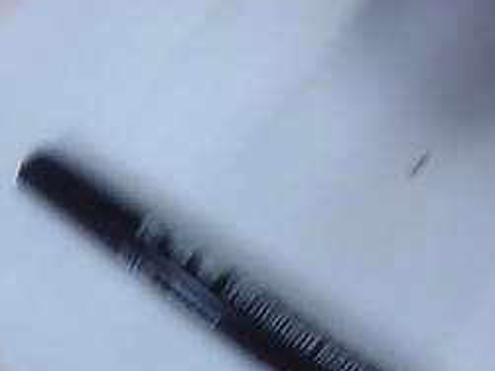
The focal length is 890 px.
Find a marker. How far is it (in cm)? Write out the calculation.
Location: (253, 318)
Endpoints: (204, 320), (239, 273)
Span in the image = √((239 − 204)² + (320 − 273)²) = 59 px
True span ≈ 1.6 cm
Distance from the camera = focal length × true span ÷ span in the image = 890 × 1.6 ÷ 59 = 24.1 cm
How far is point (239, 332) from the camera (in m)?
0.23
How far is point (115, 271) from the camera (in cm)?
26.3
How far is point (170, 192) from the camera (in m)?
0.27
